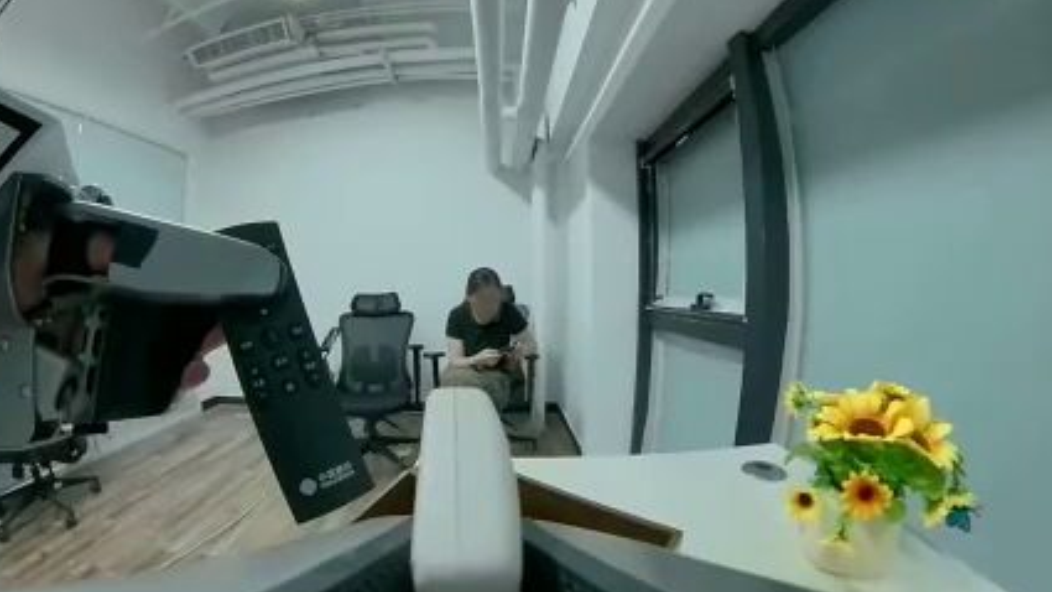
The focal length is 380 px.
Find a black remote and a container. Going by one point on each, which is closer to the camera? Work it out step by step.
Black remote: pixel (293, 365), depth: about 17.6 cm
Container: pixel (590, 513), depth: about 23.2 cm
Compare the depths: 17.6 < 23.2
Closer to the camera: black remote
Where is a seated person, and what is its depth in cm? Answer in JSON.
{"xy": [483, 330], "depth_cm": 196.9}
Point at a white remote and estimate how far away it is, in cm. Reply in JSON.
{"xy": [459, 553], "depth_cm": 7.1}
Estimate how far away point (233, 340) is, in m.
0.17
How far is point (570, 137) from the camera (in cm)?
216.6
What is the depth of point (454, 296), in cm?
298.7
